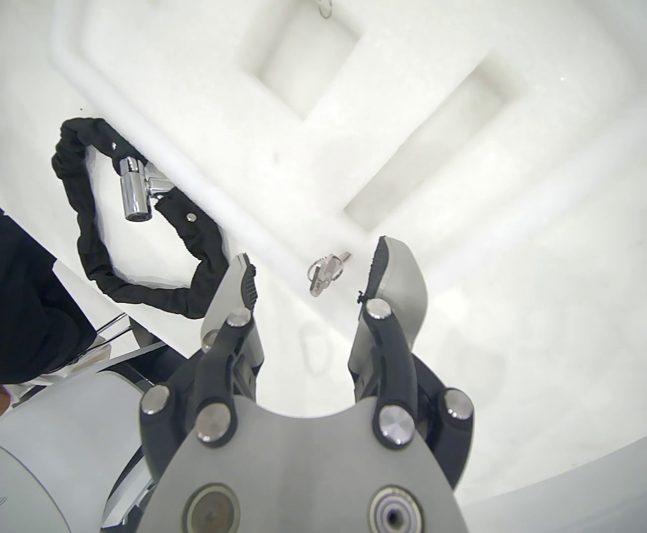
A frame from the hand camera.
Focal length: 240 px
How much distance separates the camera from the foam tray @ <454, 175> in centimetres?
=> 11.8
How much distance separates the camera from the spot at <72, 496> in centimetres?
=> 25.8
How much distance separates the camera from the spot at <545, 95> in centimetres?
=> 9.2
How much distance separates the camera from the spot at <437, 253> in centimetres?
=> 13.5
